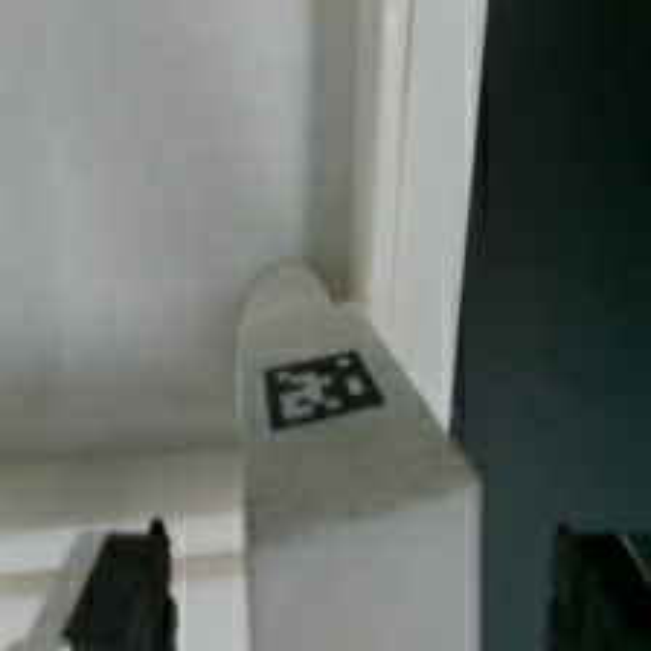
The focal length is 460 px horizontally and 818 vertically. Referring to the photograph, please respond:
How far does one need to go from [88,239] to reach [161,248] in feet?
0.07

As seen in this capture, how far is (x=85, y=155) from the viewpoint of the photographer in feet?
0.43

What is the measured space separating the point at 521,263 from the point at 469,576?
0.12 m

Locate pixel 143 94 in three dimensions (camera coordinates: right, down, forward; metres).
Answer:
(-0.053, -0.036, 0.131)

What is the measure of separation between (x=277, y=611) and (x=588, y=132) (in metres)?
0.16

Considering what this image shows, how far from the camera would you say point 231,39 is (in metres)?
0.13

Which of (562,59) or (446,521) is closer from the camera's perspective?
(446,521)

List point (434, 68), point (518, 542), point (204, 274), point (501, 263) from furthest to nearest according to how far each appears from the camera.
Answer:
1. point (518, 542)
2. point (501, 263)
3. point (204, 274)
4. point (434, 68)

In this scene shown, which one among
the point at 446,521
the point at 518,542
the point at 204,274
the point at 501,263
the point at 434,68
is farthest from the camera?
the point at 518,542

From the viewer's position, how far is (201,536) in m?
0.13

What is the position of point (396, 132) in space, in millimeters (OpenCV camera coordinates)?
(18, -28, 121)

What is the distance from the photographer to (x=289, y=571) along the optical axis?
2.26 inches

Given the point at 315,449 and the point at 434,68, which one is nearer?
the point at 315,449

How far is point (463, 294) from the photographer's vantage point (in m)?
0.16

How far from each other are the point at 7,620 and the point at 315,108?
0.12 m

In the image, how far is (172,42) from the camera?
13.0 centimetres

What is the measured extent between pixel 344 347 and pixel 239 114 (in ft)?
0.20

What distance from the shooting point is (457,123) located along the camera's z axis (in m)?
0.12

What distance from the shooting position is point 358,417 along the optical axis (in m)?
0.08

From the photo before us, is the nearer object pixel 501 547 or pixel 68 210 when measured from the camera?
pixel 68 210

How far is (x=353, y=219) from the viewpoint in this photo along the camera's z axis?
0.482ft

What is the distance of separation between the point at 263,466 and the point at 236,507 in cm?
6.5

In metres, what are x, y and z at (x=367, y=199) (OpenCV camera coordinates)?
(0.011, -0.019, 0.130)
